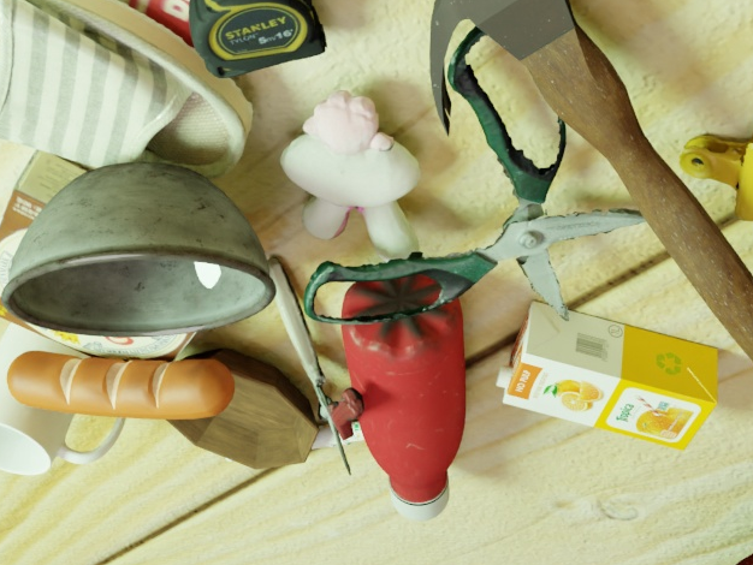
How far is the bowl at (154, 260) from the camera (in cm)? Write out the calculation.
Edge pixels: (3, 289), (274, 289)
True size across the view ≈ 15.0 cm
Size in the image = 274 - 3 = 271 px
Focal length ≈ 1100 px
Distance = focal length * true size / size in the image = 1100 * 15.0 / 271 = 60.9 cm
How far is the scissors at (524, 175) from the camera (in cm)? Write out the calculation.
Edge pixels: (482, 35), (305, 315)
True size across the view ≈ 17.4 cm
Size in the image = sqrt((482 - 305)^2 + (315 - 35)^2) = 331 px
Distance = focal length * true size / size in the image = 1100 * 17.4 / 331 = 57.8 cm
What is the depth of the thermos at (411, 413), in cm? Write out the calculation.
Edge pixels: (402, 278), (408, 518)
True size across the view ≈ 15.9 cm
Size in the image = sqrt((408 - 402)^2 + (518 - 278)^2) = 240 px
Distance = focal length * true size / size in the image = 1100 * 15.9 / 240 = 72.9 cm
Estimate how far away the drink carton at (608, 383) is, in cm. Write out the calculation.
Edge pixels: (513, 350), (716, 403)
True size across the view ≈ 13.0 cm
Size in the image = sqrt((716 - 513)^2 + (403 - 350)^2) = 210 px
Distance = focal length * true size / size in the image = 1100 * 13.0 / 210 = 68.1 cm
